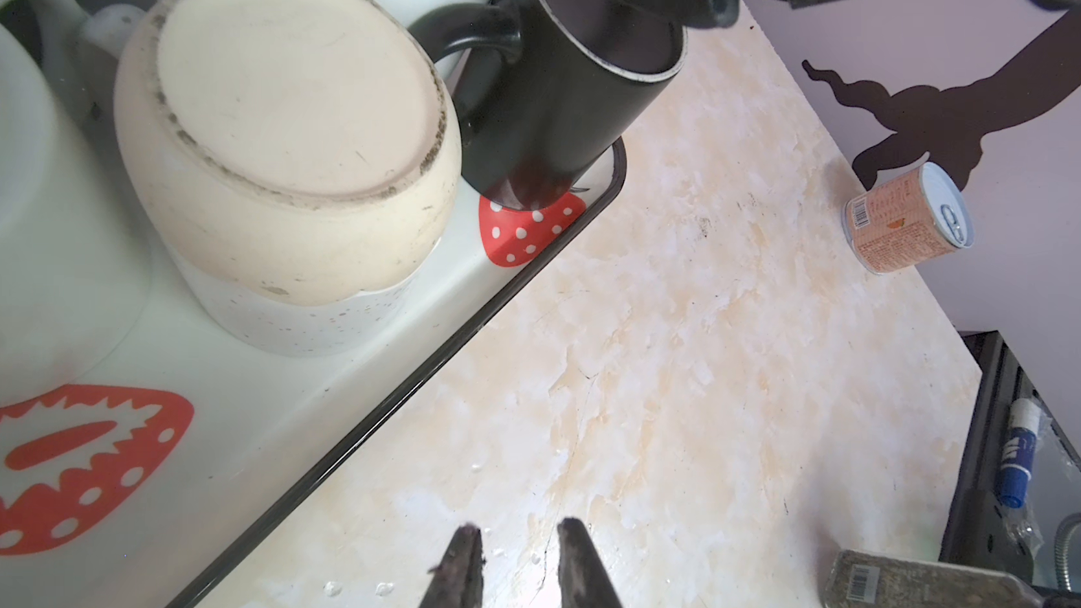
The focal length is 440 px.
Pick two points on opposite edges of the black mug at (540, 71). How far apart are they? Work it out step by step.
Actual size ≈ 8.1 cm
Opposite edges: (469, 4), (613, 141)
Apparent size = √((613 - 469)² + (141 - 4)²) = 199 px
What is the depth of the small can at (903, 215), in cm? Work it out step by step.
Actual size ≈ 7.0 cm
Opposite edges: (891, 181), (920, 262)
Apparent size = √((920 - 891)² + (262 - 181)²) = 86 px
Depth = focal length · actual size / apparent size = 440 · 7.0 / 86 = 35.8 cm
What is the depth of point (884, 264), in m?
0.397
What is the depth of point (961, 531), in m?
0.344
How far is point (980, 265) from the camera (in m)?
0.476
